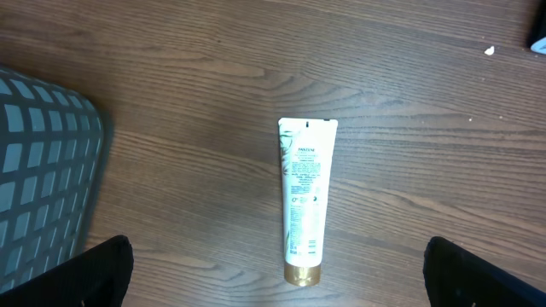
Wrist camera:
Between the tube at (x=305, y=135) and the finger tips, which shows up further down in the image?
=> the finger tips
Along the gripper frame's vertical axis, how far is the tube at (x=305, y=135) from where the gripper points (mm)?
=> down: 65
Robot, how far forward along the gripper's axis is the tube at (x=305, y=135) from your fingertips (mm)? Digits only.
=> 268
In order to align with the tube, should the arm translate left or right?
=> right
